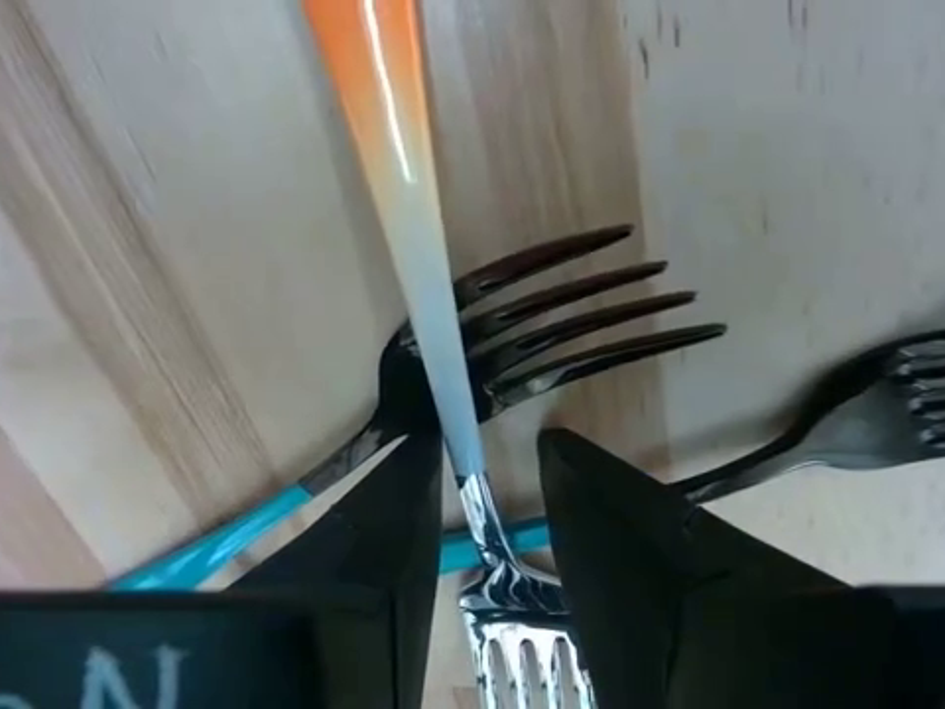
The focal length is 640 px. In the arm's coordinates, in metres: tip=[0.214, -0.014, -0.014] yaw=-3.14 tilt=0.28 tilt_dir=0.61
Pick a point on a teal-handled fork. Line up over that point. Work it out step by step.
Teal-handled fork: at (406, 386)
Spot straight below the gripper: (511, 462)
Gap right in the image ≈ -0.017 m
Gap up in the image ≈ 0.015 m
Image right, in the arm's axes = (cos(yaw), sin(yaw)) = (cos(-3.14), sin(-3.14)) = (-1.000, -0.002)
Image up, in the arm's axes = (-sin(yaw), cos(yaw)) = (0.002, -1.000)
Move = gap right × image right + gap up × image up = -0.017 × (-1.000, -0.002) + 0.015 × (0.002, -1.000) = (0.017, -0.015) m
New position = tip + move = (0.214, -0.014) + (0.017, -0.015) = (0.231, -0.029) m
Length of the move = √(0.017² + (-0.015)²) = 0.023 m
Lined up before moving (within 0.02 m)? 0.023 ≥ 0.02, so no
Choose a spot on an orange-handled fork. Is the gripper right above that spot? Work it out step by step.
Orange-handled fork: at (392, 119)
Spot straight below the gripper: (511, 462)
Gap right in the image ≈ -0.017 m
Gap up in the image ≈ 0.056 m
Image right, in the arm's axes = (cos(yaw), sin(yaw)) = (cos(-3.14), sin(-3.14)) = (-1.000, -0.002)
Image up, in the arm's axes = (-sin(yaw), cos(yaw)) = (0.002, -1.000)
Move = gap right × image right + gap up × image up = -0.017 × (-1.000, -0.002) + 0.056 × (0.002, -1.000) = (0.017, -0.056) m
New position = tip + move = (0.214, -0.014) + (0.017, -0.056) = (0.231, -0.070) m
Length of the move = √(0.017² + (-0.056)²) = 0.059 m
Lined up (within 0.02 m)? 0.059 ≥ 0.02, so no
